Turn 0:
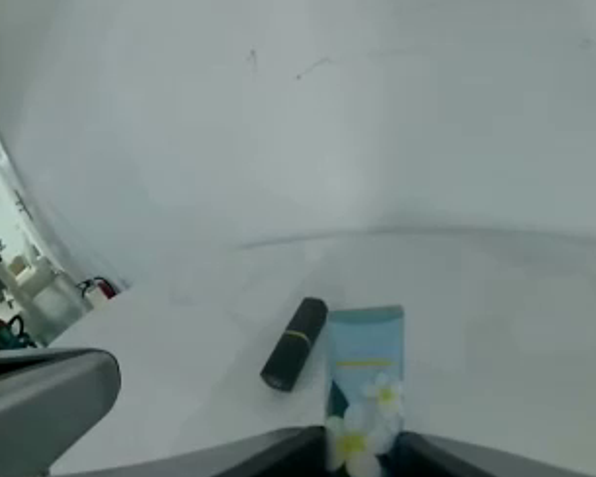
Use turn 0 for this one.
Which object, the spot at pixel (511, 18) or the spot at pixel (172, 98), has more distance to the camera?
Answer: spot at pixel (172, 98)
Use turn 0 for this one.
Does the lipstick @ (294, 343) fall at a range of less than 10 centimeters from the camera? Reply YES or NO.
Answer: NO
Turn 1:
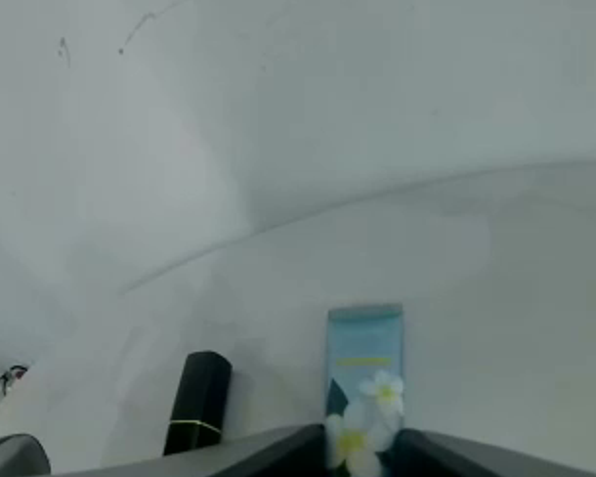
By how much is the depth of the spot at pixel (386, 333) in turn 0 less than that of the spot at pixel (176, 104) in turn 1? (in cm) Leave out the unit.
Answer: 9.9
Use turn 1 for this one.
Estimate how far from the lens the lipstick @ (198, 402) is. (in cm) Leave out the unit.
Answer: 12.3
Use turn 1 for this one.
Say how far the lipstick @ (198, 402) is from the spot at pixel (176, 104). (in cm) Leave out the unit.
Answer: 20.0
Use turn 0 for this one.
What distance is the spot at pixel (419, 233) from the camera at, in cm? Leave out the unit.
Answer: 28.6
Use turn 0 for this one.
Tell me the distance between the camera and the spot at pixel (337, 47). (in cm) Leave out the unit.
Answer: 25.6
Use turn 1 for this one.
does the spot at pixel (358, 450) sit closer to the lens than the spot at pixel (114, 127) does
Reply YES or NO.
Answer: YES
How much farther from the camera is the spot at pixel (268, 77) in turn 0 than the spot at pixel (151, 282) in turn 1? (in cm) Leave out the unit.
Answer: 4.5
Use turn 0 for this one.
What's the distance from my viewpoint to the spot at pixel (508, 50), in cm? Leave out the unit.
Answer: 17.2
